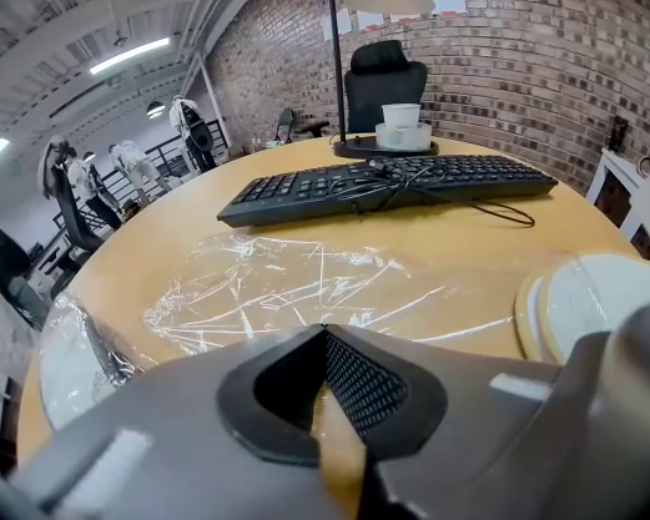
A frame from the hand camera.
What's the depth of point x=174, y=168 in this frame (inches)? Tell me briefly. The range from the camera to point x=174, y=168 is 124.1 inches.
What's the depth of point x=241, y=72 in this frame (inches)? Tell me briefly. The range from the camera to point x=241, y=72 is 76.3 inches.
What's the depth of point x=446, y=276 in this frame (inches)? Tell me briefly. The range from the camera to point x=446, y=276 is 5.2 inches.
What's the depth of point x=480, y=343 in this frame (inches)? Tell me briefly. The range from the camera to point x=480, y=343 is 3.7 inches.
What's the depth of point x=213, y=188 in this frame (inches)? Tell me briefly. The range from the camera to point x=213, y=188 is 14.3 inches.
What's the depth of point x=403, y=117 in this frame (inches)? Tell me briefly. The range from the camera to point x=403, y=117 is 10.8 inches.
